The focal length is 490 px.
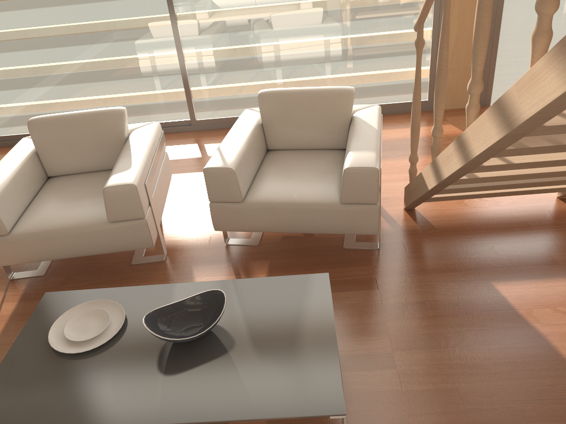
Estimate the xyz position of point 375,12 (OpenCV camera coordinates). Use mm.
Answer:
(749, -1626, 3988)

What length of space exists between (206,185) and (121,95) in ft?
7.61

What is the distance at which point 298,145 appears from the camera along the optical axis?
9.77 feet

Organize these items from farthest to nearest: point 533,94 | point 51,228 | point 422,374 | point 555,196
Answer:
point 555,196, point 51,228, point 422,374, point 533,94

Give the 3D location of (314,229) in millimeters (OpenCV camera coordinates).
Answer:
(163, 94, 2554)

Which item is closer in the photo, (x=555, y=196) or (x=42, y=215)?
(x=42, y=215)

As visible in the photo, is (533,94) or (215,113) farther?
(215,113)

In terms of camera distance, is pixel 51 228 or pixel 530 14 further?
pixel 530 14

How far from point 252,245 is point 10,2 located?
301 centimetres

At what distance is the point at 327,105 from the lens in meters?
2.87

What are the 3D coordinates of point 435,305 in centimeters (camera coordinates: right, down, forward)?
(72, 44, 231)

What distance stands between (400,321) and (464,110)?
2746 millimetres

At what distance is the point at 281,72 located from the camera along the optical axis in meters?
4.24

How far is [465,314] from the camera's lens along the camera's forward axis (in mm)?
2241

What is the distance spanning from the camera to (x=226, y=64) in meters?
4.21

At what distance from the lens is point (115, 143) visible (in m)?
2.93

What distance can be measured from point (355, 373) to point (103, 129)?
199cm

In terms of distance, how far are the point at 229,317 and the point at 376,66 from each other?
3.01 m

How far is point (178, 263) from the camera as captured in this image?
2782 millimetres

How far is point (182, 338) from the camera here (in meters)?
1.84

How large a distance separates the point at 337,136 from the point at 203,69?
1842mm

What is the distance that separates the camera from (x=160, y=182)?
9.58 ft

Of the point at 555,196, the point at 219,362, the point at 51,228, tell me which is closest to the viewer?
the point at 219,362
